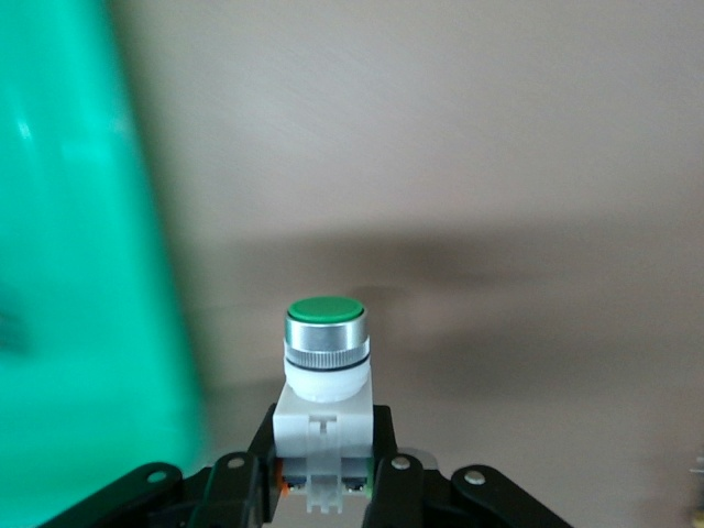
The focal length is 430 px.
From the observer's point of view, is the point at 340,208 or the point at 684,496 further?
the point at 684,496

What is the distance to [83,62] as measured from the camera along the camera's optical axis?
160 mm

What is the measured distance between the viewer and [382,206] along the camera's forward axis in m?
0.179

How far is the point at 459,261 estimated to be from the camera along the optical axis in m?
0.184

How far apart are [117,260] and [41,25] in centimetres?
9.1

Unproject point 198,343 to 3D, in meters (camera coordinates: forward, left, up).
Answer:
(0.192, 0.071, -0.034)

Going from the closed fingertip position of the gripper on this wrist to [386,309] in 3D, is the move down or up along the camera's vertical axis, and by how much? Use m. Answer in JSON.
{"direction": "up", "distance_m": 0.044}

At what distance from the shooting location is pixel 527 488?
21.1 cm

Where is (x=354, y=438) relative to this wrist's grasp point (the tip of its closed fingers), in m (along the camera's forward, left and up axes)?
(-0.040, -0.010, 0.013)

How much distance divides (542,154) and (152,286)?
172 millimetres

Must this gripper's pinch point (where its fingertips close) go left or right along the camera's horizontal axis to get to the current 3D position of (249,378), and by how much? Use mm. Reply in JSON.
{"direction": "left", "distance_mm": 39}

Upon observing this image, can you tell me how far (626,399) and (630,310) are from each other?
0.146 feet

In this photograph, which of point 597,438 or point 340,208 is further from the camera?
point 597,438

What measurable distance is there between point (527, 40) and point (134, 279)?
186mm

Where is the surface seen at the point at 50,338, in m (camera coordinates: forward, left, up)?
(0.193, 0.140, -0.032)

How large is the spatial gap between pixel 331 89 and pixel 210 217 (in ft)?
0.237

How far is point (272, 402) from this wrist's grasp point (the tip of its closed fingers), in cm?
4.5

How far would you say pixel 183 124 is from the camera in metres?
0.171

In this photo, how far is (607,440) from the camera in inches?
8.05

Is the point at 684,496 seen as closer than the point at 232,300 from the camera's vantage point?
No

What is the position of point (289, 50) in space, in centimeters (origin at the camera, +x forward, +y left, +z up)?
(16.5, 2.6, 8.5)

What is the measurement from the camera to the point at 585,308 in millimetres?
189

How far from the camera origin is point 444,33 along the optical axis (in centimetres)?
16.3

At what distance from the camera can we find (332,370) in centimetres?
12.7

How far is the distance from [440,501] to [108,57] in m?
0.188
